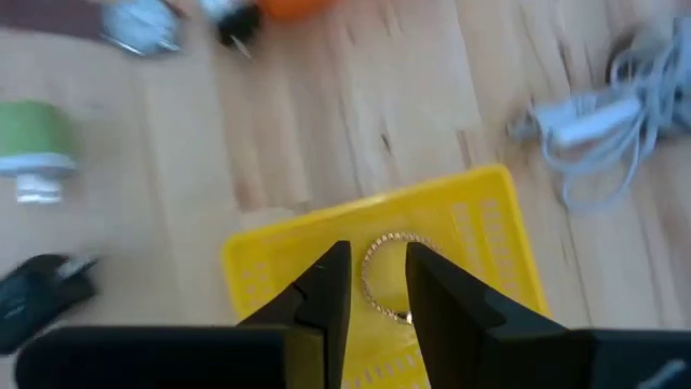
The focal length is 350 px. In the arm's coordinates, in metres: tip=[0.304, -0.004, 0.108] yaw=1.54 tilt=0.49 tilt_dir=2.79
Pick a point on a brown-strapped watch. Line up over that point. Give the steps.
Brown-strapped watch: at (135, 23)
Where the gripper would land: (331, 244)
Offset right in the picture: about -0.122 m
Offset up in the picture: about 0.132 m
Picture right, in the arm's axes = (cos(yaw), sin(yaw)) = (cos(1.54), sin(1.54)) = (0.031, 1.000)
Picture up, in the arm's axes = (-sin(yaw), cos(yaw)) = (-1.000, 0.031)
Move = offset right * picture right + offset up * picture up = -0.122 * (0.031, 1.000) + 0.132 * (-1.000, 0.031) = (-0.136, -0.118) m
New position = tip + move = (0.304, -0.004) + (-0.136, -0.118) = (0.168, -0.122) m
Length of the move = sqrt((-0.136)^2 + (-0.118)^2) = 0.180 m
Lined up already (within 0.02 m)? 0.180 >= 0.02, so no
